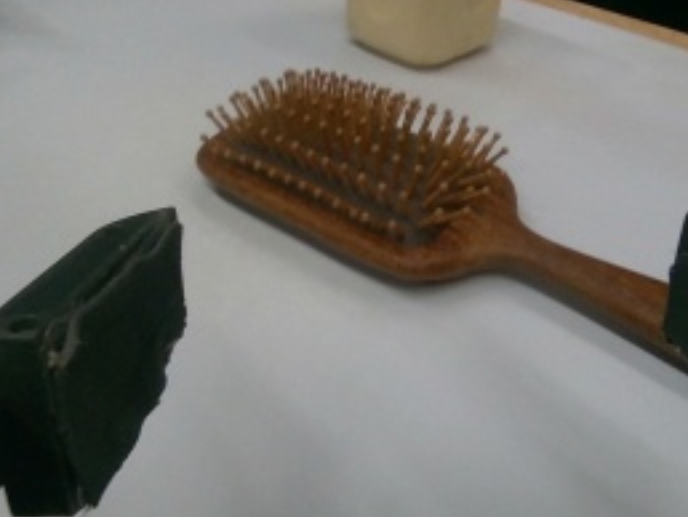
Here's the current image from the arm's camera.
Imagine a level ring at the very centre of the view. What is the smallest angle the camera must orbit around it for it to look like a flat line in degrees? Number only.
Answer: 42
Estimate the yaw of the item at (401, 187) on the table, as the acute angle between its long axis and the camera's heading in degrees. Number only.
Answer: 55
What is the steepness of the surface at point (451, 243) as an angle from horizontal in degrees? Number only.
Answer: 14
